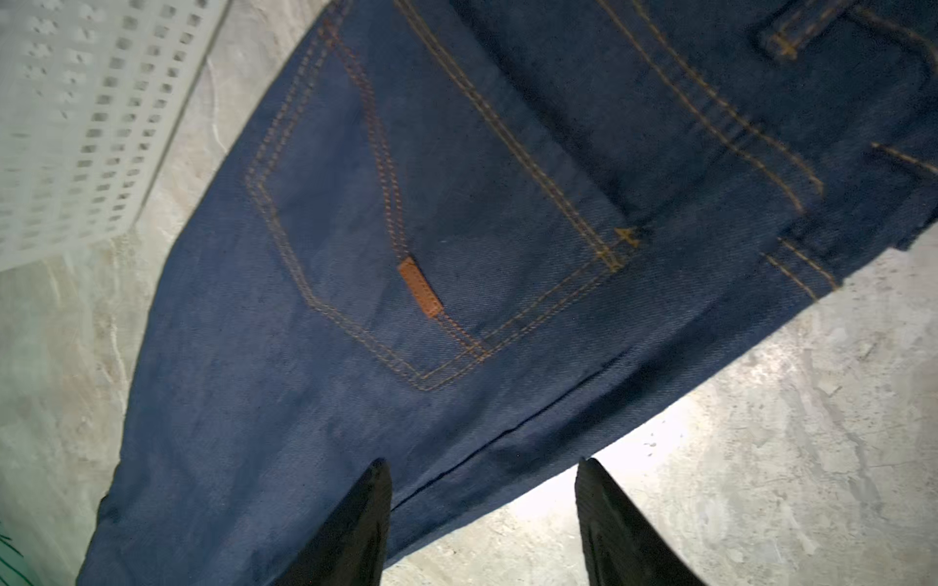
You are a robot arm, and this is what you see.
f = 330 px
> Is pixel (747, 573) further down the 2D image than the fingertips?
Yes.
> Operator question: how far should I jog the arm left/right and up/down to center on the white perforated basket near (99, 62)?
Move 175 mm to the left and 108 mm up.
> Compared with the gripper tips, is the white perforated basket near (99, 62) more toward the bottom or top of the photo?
The white perforated basket near (99, 62) is nearer the top of the photo than the gripper tips.
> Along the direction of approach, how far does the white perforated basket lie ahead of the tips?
116 mm from the fingertips.
